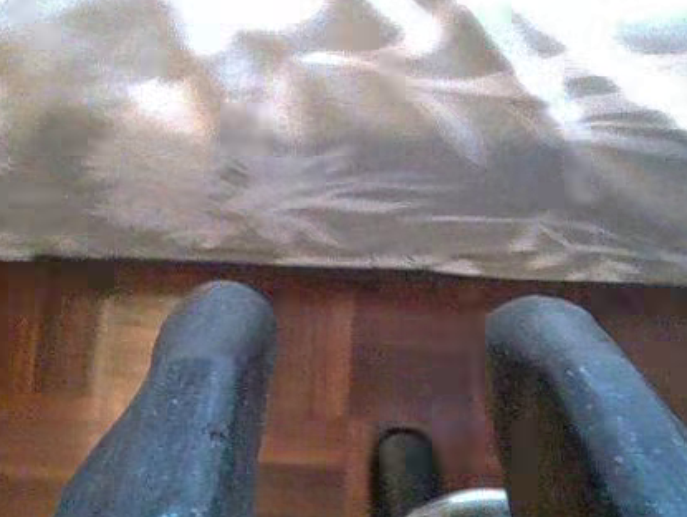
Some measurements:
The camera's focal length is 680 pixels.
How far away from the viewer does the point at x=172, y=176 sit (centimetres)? 34.6
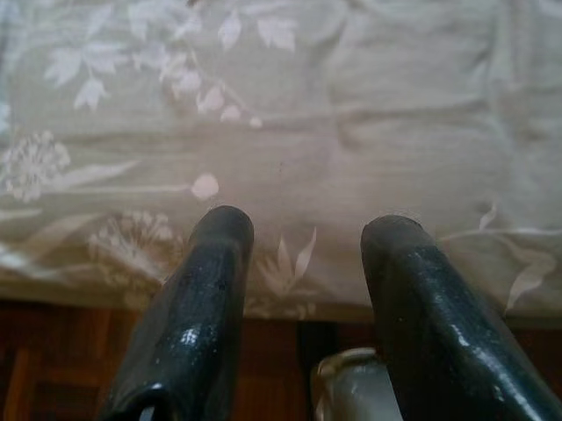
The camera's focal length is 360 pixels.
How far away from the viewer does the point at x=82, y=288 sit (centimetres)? 32.4
